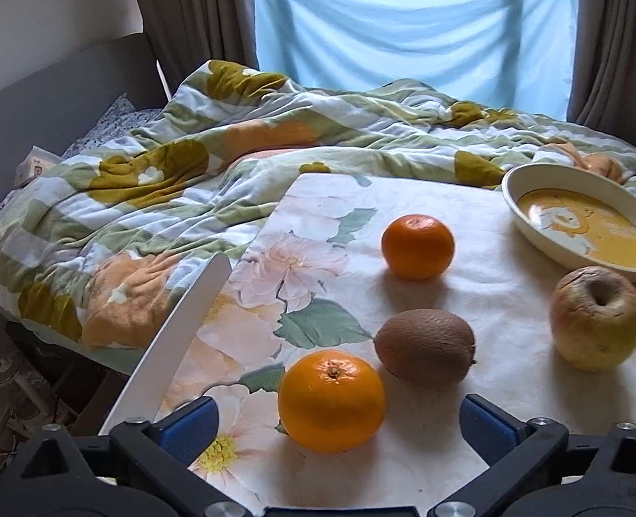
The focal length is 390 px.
How much distance separates the camera from the spot at x=81, y=207 in centimeters? No need to be exact. Around 77cm.
camera to the spot at x=249, y=21 longer than camera to the spot at x=292, y=249? Yes.
Who's closer to the camera, the spot at x=438, y=24 or the spot at x=375, y=74? The spot at x=438, y=24 is nearer.
What's the distance from my viewpoint to the spot at x=546, y=184 in centimeters? No need to be exact. The spot at x=546, y=184 sits about 39cm away.
